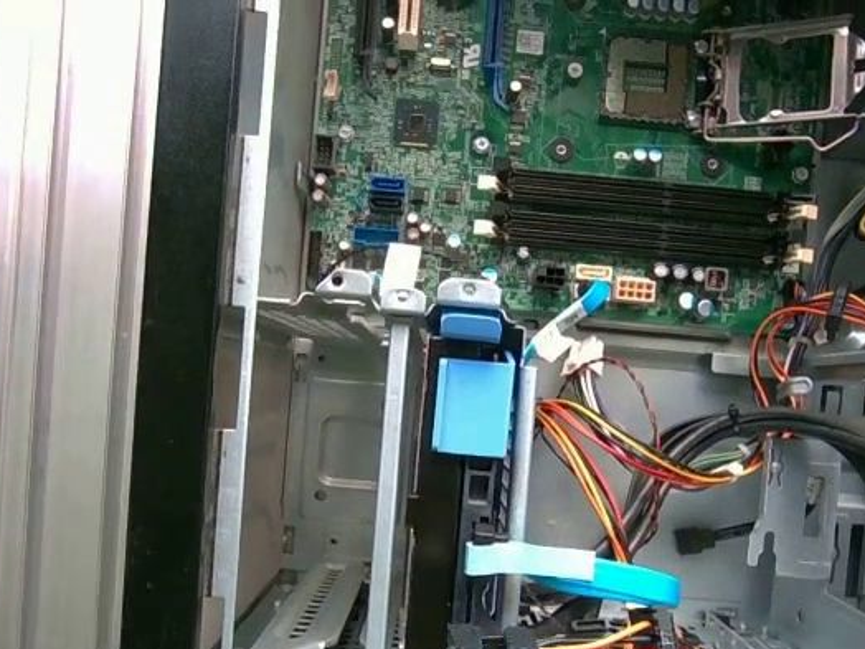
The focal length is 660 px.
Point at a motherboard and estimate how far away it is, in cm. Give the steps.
Position in the image: (519, 139)
Endpoints: (312, 153), (810, 169)
Size in pixels = √((810 − 312)² + (169 − 153)²) = 498 px
True size ≈ 24.1 cm
Distance from the camera = focal length × true size ÷ size in pixels = 660 × 24.1 ÷ 498 = 31.9 cm
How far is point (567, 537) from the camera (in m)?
0.338
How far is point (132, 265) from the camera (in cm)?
33.5
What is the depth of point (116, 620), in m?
0.339
